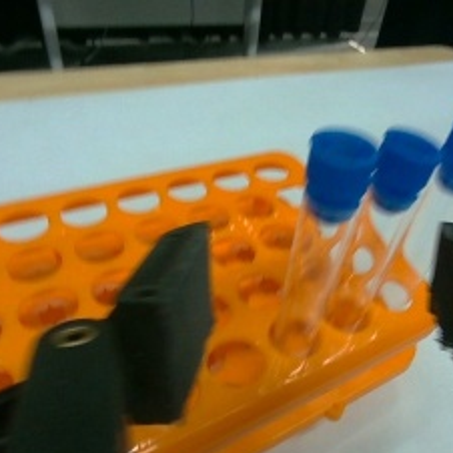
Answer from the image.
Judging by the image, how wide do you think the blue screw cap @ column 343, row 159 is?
15 millimetres

